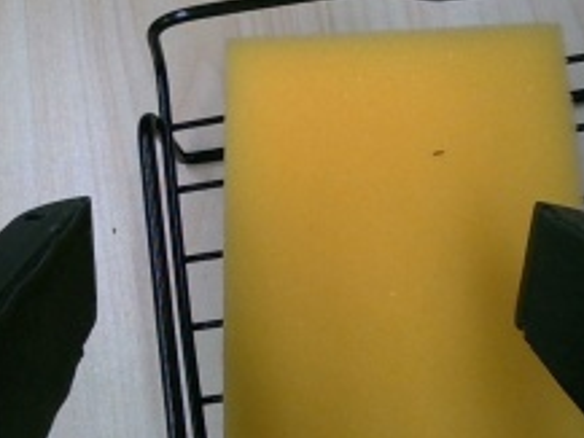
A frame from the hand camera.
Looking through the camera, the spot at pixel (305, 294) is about 12 centimeters away.
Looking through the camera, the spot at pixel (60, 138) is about 19 centimeters away.
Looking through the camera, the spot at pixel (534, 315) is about 9 centimeters away.
